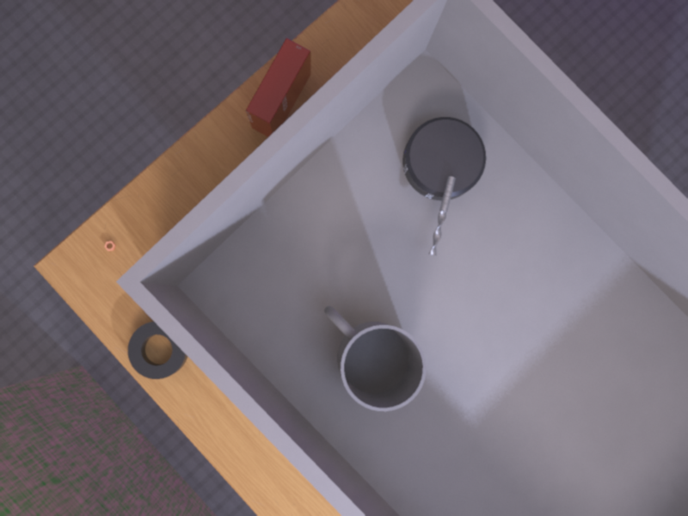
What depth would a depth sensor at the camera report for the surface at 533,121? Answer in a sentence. Measured from the camera, the surface at 533,121 is 726 millimetres away.
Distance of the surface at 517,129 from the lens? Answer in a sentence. The surface at 517,129 is at a depth of 773 millimetres.
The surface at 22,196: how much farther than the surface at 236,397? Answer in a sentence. The depth of the surface at 22,196 minus the depth of the surface at 236,397 comes out to 1016 millimetres.
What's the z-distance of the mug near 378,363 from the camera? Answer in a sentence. The distance between the lens and the mug near 378,363 is 779 millimetres.
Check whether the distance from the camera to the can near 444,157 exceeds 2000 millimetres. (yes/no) No.
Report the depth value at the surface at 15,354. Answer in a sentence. Measured from the camera, the surface at 15,354 is 1606 millimetres away.
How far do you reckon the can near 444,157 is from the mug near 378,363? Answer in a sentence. The segment joining the can near 444,157 and the mug near 378,363 has a length of 227 millimetres.
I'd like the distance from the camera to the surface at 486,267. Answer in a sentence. From the viewpoint of this photo, the surface at 486,267 is 793 millimetres away.
